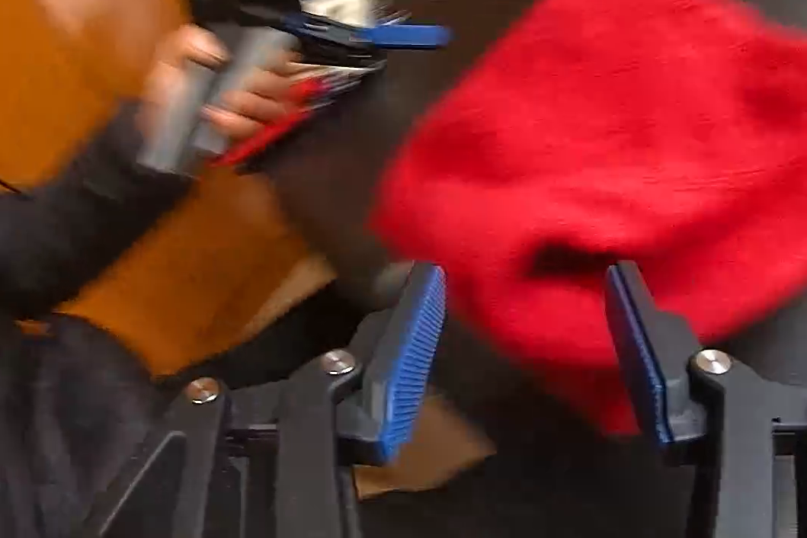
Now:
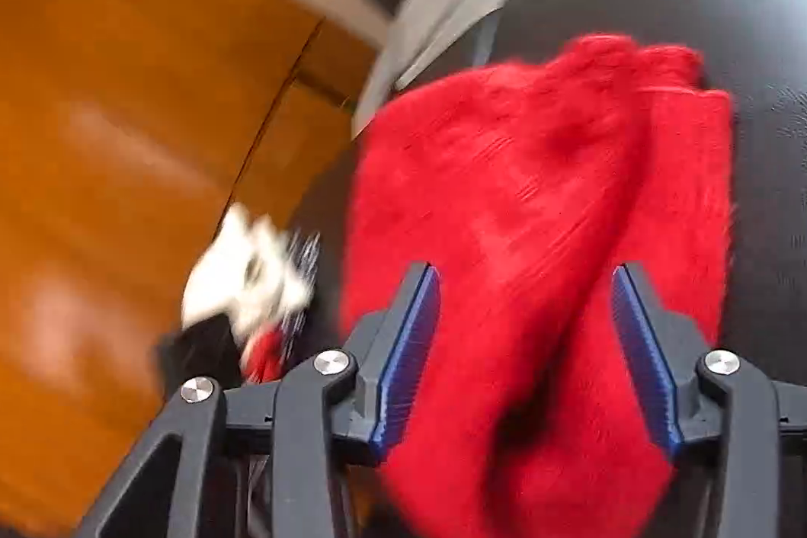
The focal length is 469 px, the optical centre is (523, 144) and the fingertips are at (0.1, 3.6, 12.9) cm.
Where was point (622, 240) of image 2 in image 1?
[774, 206]
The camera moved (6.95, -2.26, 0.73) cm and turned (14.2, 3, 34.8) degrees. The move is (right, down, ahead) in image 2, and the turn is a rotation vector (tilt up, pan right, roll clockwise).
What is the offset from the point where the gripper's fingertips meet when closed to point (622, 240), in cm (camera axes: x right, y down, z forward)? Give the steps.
Match in image 1: (774, 206)
Lens distortion: too large to triangulate
Depth ≈ 21.2 cm
Right of the camera ≈ 4.6 cm
Down from the camera ≈ 4.5 cm
Offset = (right, down, depth) - fingertips = (4.6, 4.5, 21.2) - (0.1, 3.6, 12.9) = (4.5, 0.9, 8.3) cm
Is that point where the fingertips would close? no
